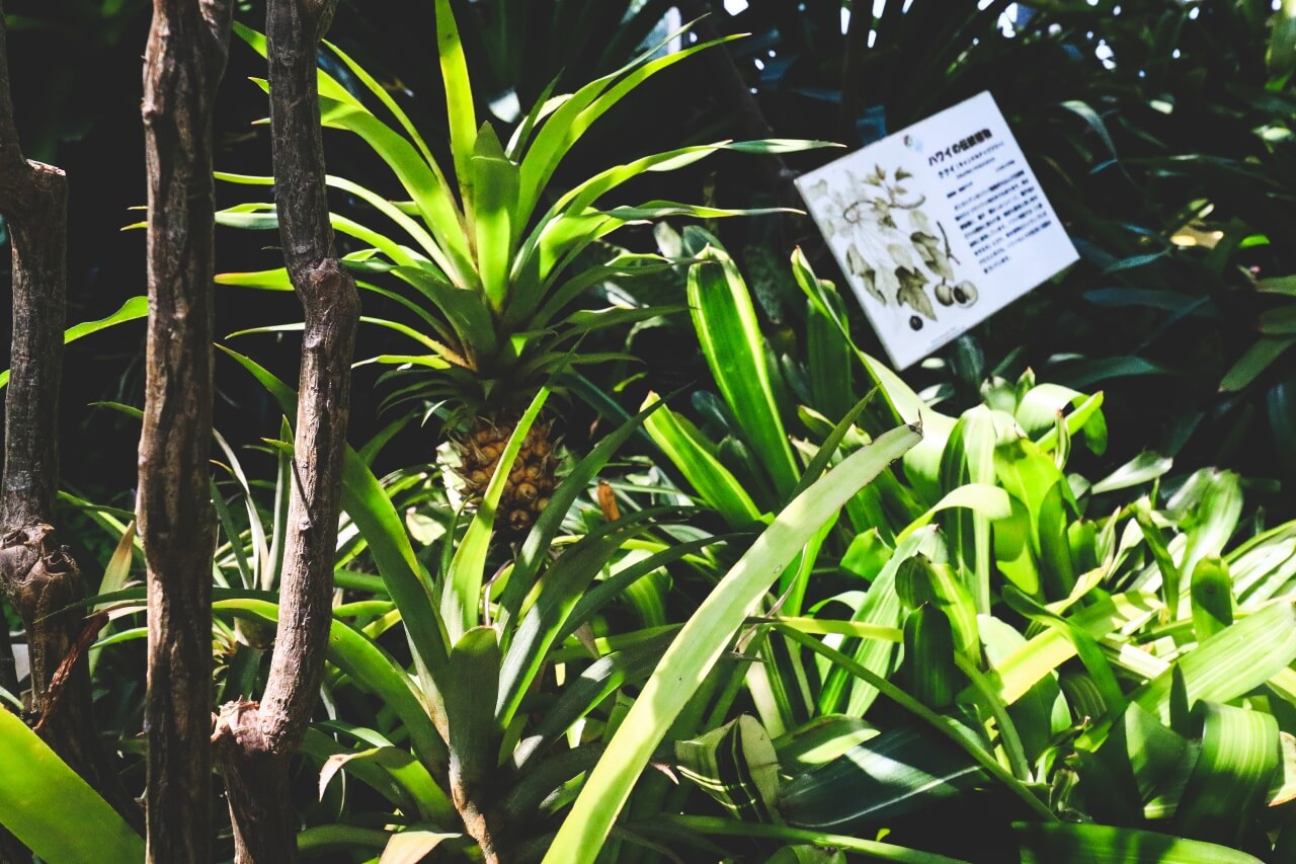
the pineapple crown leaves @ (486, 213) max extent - 49 centimeters
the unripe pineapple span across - 9 centimeters
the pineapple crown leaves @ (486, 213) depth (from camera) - 86 centimeters
